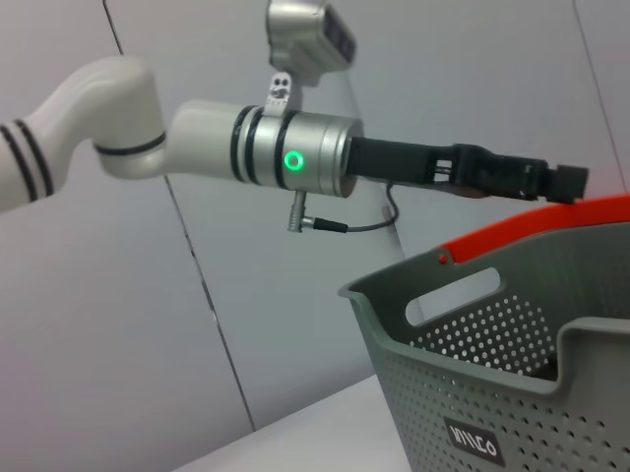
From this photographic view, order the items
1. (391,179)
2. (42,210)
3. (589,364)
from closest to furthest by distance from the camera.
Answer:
(589,364) < (391,179) < (42,210)

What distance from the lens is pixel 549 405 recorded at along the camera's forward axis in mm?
301

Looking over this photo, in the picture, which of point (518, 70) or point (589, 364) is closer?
point (589, 364)

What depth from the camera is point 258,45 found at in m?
0.887

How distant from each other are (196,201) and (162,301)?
0.499ft

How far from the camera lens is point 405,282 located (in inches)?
22.14

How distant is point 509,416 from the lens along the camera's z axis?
0.334 meters

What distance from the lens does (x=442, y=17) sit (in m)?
0.691

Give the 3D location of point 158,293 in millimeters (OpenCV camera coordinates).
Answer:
(-232, 79, 855)

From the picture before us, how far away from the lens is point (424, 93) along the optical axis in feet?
2.485

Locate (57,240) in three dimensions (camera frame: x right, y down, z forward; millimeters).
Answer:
(-361, 3, 824)

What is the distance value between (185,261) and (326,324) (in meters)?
0.231

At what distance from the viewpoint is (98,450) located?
83.5 cm

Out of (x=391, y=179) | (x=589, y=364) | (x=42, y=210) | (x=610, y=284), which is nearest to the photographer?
(x=589, y=364)

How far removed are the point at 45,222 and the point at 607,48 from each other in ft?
2.318

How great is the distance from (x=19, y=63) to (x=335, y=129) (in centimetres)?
60.8

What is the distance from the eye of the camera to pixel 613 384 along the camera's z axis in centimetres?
25.9

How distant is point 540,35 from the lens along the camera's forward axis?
1.896 feet

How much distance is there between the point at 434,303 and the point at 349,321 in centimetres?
13.1

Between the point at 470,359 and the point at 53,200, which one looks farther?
the point at 53,200

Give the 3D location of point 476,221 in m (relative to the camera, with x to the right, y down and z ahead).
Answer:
(0.194, -0.021, 0.745)

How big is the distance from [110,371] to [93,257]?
6.36 inches

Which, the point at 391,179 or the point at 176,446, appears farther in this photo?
the point at 176,446
